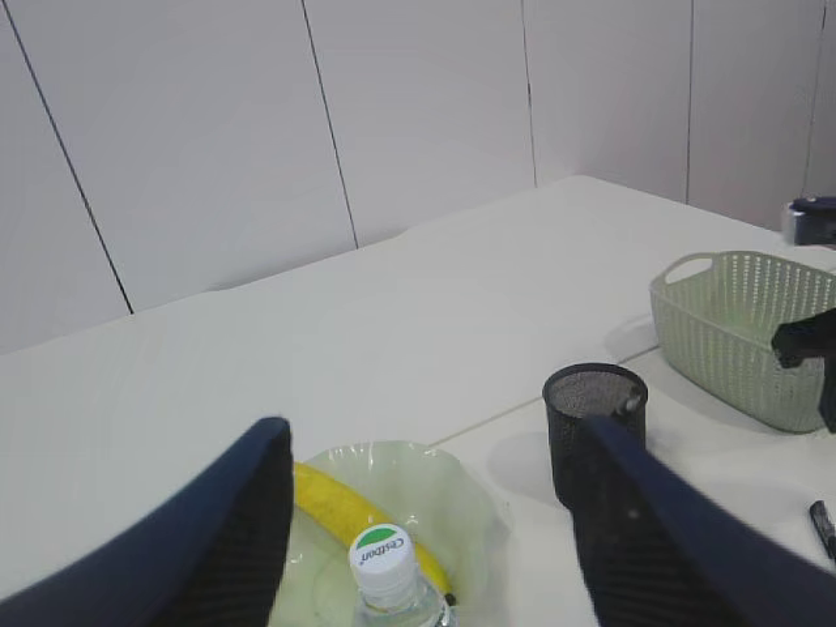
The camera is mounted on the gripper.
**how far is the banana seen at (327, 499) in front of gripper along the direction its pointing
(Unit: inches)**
13.2

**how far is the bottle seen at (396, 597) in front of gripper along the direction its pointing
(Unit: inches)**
5.5

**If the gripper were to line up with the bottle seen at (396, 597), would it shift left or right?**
left

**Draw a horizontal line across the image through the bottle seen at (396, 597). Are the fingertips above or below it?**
above

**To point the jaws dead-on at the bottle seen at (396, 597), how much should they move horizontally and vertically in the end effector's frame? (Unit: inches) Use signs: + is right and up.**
(-0.6, -7.0)

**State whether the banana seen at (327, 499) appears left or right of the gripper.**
left

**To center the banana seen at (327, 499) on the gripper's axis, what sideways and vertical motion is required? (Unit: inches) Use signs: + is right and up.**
(-3.2, -11.0)

